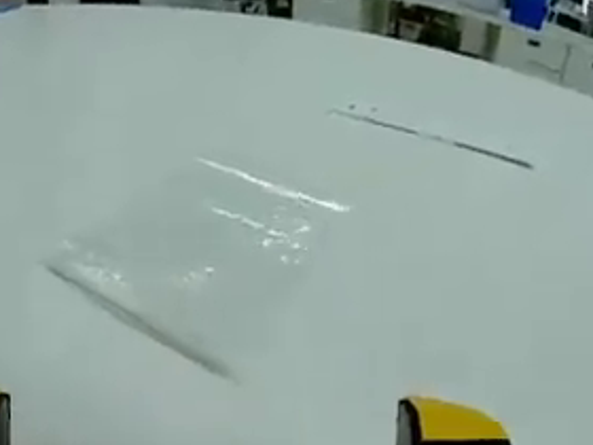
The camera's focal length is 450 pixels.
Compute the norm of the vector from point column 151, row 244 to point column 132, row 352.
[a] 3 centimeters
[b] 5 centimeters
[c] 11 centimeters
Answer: c
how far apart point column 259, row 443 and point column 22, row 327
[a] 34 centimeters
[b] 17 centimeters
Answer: b
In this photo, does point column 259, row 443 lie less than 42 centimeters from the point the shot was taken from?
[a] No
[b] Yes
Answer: b
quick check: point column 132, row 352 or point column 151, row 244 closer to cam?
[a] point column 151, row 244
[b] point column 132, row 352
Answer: b
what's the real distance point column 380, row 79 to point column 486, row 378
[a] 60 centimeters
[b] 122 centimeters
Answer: a
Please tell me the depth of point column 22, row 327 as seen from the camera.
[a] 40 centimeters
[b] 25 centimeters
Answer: b
